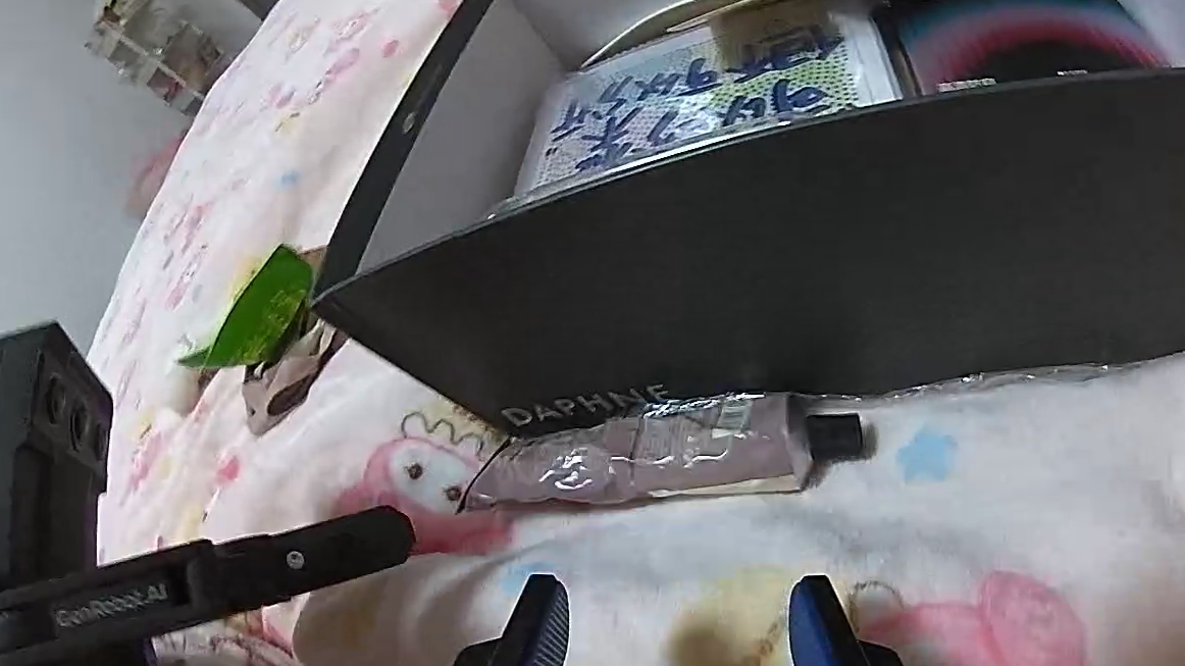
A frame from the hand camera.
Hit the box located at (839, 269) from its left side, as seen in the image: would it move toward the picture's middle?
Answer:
No
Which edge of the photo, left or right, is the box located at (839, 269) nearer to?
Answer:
Right
